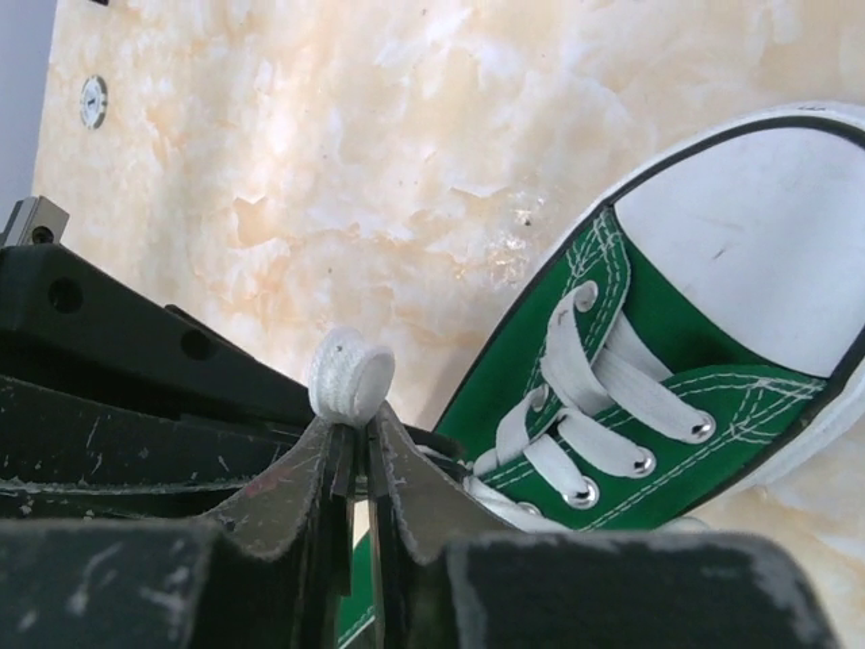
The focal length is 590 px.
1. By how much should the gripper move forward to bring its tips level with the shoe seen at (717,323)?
Approximately 1.5 centimetres.
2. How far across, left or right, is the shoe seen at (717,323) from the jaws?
Right by 9.1 centimetres.
